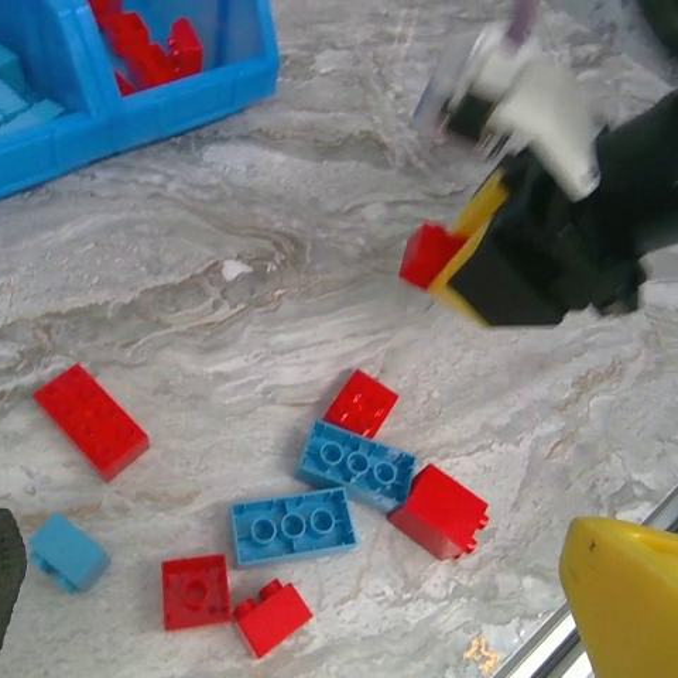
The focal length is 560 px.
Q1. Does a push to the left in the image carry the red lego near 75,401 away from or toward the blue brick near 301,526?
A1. away from

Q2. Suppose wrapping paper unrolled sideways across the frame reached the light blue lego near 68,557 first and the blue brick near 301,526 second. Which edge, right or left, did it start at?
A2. left

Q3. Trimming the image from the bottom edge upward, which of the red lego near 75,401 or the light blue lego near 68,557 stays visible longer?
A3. the red lego

